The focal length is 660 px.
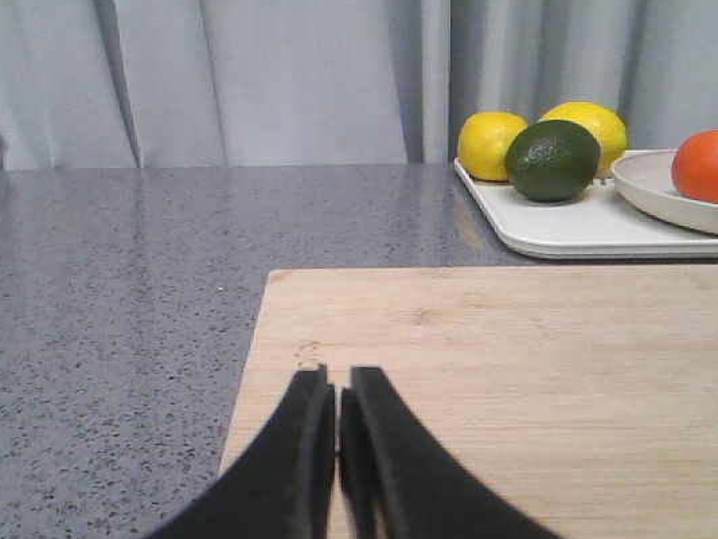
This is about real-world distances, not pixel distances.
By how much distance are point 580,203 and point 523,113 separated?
8.50 inches

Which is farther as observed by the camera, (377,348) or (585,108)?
(585,108)

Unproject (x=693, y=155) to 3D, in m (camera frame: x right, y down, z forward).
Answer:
(0.246, -0.084, 0.497)

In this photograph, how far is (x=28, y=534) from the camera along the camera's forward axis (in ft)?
0.704

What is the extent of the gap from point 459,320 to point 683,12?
533 millimetres

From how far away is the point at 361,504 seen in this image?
9.8cm

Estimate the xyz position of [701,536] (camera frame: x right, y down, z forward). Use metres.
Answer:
(0.098, 0.077, 0.196)

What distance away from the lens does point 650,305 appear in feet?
1.098

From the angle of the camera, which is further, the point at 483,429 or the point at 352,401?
the point at 483,429

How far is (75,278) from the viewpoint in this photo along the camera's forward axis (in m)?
0.412

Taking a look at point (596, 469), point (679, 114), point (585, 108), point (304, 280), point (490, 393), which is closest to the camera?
point (596, 469)

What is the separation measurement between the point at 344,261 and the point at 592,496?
25.1 cm

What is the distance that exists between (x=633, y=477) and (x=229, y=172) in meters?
0.520

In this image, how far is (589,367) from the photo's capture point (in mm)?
281

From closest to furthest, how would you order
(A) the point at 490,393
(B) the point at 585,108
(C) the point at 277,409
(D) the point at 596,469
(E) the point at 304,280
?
1. (C) the point at 277,409
2. (D) the point at 596,469
3. (A) the point at 490,393
4. (E) the point at 304,280
5. (B) the point at 585,108

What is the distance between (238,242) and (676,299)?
28.2 centimetres

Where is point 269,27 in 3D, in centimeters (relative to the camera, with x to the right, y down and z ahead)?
(-8.8, -23.7, 64.2)

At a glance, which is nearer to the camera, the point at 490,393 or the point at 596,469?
the point at 596,469

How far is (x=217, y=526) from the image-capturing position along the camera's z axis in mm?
69

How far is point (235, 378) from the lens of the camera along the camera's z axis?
0.302m

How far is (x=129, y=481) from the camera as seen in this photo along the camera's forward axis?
0.781 ft

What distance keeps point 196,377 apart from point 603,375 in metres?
0.177

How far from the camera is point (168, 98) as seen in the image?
2.114 feet
